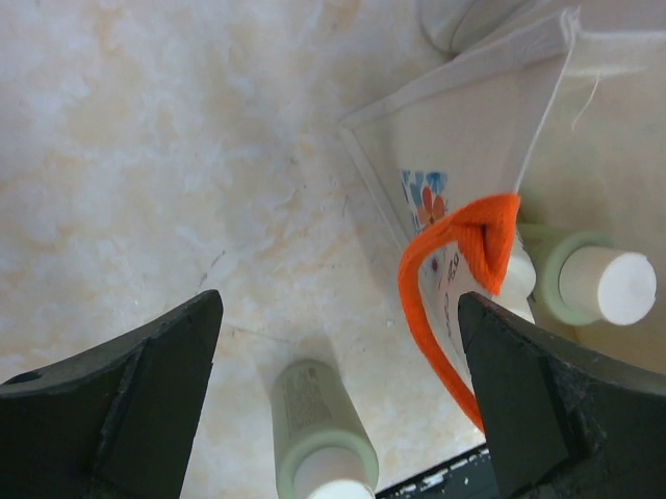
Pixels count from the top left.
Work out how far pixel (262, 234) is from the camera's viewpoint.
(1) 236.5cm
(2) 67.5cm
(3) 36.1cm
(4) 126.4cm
(3)

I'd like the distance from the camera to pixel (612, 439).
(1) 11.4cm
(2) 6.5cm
(2)

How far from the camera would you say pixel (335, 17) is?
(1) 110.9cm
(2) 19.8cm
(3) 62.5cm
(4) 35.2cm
(4)

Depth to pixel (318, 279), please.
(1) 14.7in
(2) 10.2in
(1)

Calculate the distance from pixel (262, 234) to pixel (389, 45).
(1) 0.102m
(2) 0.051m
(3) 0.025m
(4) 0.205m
(4)

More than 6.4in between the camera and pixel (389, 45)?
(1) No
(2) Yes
(2)

